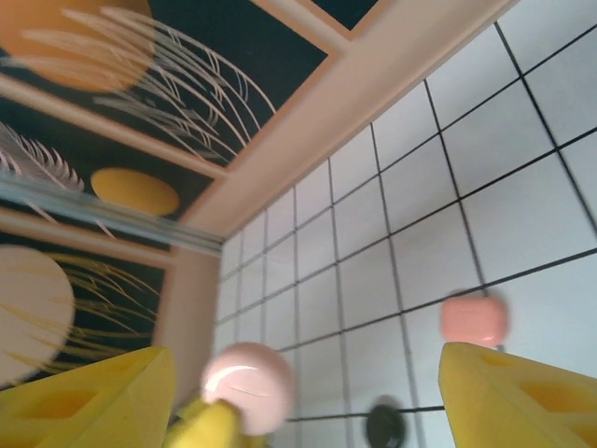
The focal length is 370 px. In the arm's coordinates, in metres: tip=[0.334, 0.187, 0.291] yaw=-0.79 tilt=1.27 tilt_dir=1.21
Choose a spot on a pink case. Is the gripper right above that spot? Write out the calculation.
Pink case: at (471, 319)
Where the gripper would land: right of the image
Gap right in the image ≈ -0.089 m
Gap up in the image ≈ 0.091 m
Image right, in the arm's axes = (cos(yaw), sin(yaw)) = (cos(-0.79), sin(-0.79)) = (0.704, -0.710)
Image up, in the arm's axes = (-sin(yaw), cos(yaw)) = (0.710, 0.704)
Move = gap right · image right + gap up · image up = -0.089 · (0.704, -0.710) + 0.091 · (0.710, 0.704) = (0.002, 0.127) m
Goal = tip + move = (0.334, 0.187) + (0.002, 0.127) = (0.336, 0.314) m
Distance to move = √(0.002² + 0.127²) = 0.127 m
Lined up (within 0.02 m)? 0.127 ≥ 0.02, so no
